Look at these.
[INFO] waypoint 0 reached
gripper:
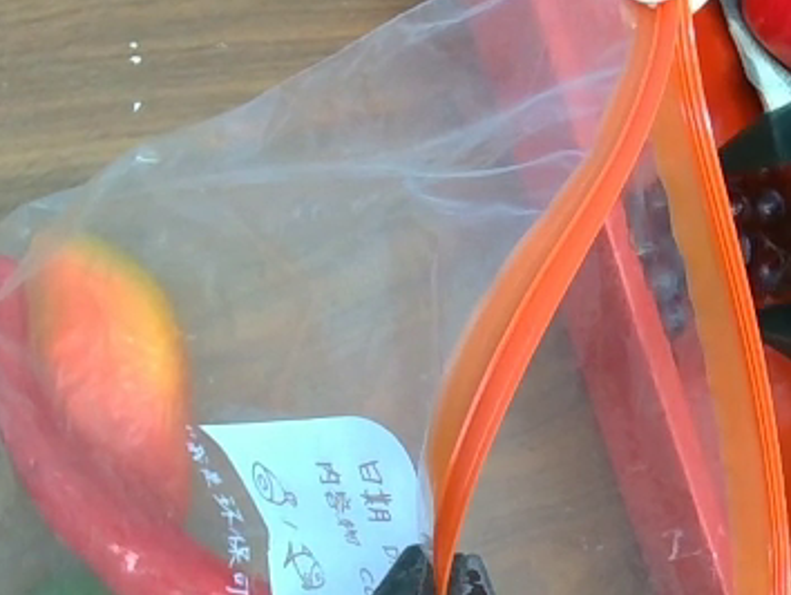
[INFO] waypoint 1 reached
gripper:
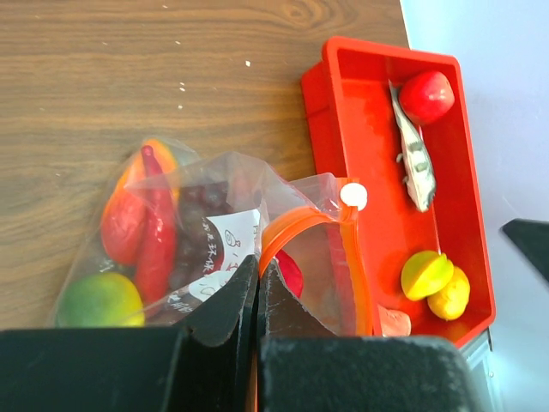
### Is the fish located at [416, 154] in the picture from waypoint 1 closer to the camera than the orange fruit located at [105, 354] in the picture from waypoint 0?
No.

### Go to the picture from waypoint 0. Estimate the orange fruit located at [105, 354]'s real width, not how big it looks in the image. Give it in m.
0.046 m.

